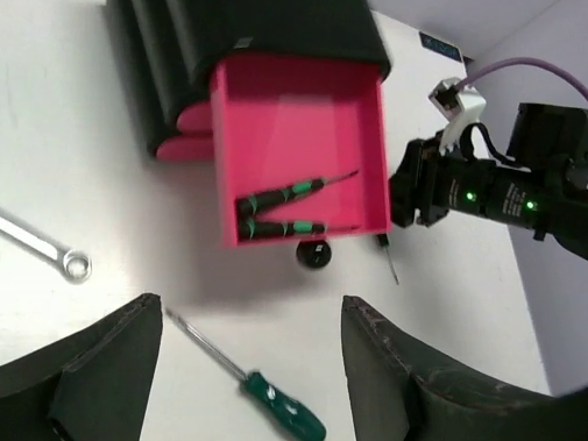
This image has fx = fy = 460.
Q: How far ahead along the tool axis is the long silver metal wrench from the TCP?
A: 6.3 in
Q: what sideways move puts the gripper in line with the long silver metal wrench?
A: 6.5 in left
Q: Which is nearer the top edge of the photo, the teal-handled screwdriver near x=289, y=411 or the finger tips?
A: the finger tips
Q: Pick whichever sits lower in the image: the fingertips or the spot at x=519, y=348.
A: the spot at x=519, y=348
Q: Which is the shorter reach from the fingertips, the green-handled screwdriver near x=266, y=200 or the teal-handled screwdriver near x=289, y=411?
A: the green-handled screwdriver
